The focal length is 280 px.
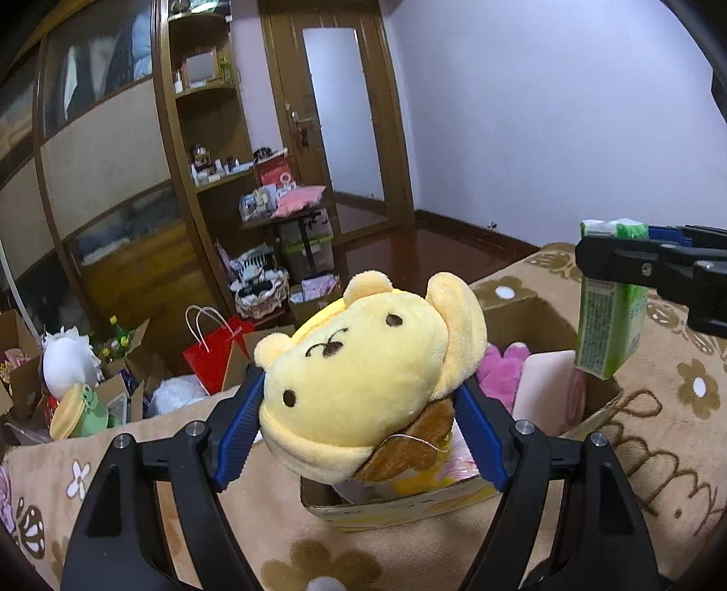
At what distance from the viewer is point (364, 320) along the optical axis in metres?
0.101

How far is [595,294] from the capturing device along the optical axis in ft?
0.308

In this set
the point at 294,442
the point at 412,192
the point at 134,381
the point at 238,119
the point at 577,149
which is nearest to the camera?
the point at 294,442

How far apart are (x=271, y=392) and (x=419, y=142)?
85.05 inches

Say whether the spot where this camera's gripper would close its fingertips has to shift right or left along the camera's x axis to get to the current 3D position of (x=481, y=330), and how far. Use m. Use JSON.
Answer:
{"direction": "right", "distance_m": 0.050}

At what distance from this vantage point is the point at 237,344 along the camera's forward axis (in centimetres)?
75.1

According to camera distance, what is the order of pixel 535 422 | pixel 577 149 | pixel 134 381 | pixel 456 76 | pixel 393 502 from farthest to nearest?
pixel 456 76, pixel 577 149, pixel 134 381, pixel 535 422, pixel 393 502

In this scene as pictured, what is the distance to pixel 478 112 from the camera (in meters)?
1.268

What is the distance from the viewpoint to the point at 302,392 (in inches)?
3.50

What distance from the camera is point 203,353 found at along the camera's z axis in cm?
69.9

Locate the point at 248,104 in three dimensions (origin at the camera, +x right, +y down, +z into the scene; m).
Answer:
(-0.672, -1.157, 1.298)

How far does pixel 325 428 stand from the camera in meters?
0.084

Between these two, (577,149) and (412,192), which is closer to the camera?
(577,149)

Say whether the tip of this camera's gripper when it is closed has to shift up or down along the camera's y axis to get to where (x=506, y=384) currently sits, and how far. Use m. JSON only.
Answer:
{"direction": "down", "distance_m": 0.044}

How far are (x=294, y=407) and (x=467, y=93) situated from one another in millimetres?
1830

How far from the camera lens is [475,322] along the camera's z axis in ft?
0.346

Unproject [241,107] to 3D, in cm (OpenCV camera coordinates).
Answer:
(-58.6, -93.9, 106.2)

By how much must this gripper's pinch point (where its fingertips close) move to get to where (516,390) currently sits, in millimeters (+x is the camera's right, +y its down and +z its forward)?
(140, 48, 81)

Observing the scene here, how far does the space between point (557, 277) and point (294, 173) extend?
161.2 centimetres

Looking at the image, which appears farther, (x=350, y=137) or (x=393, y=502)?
(x=350, y=137)

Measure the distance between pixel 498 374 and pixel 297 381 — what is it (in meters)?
0.206

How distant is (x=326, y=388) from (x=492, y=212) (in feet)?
5.794

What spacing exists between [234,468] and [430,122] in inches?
82.05

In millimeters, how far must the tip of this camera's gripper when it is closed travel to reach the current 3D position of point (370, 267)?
1546

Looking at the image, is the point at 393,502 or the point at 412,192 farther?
the point at 412,192

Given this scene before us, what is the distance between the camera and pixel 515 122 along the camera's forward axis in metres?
1.092

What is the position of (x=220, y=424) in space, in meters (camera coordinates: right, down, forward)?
(-0.043, 0.039, 0.072)
